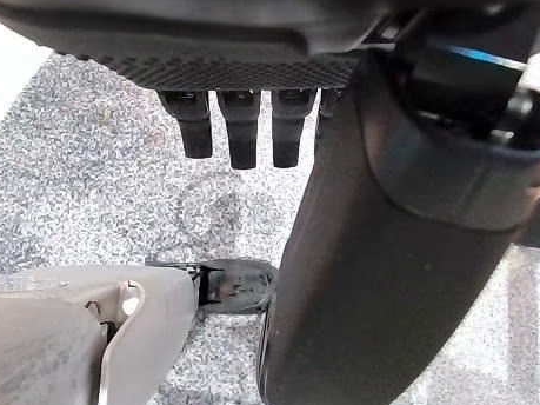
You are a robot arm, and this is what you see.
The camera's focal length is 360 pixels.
The point at (282, 114) farther than the point at (358, 94) by? Reply in plain English.
9.2 centimetres more distance.
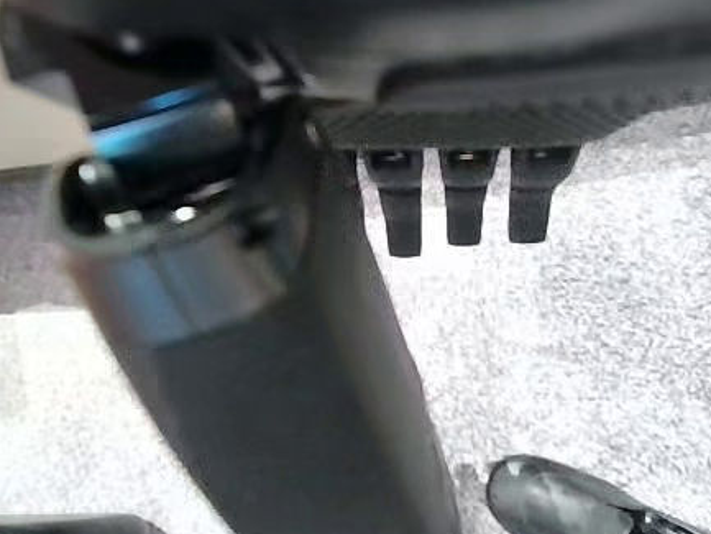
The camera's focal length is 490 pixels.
The point at (123, 485) farther than the point at (557, 112) by? Reply in plain English.
38.7 centimetres more distance.
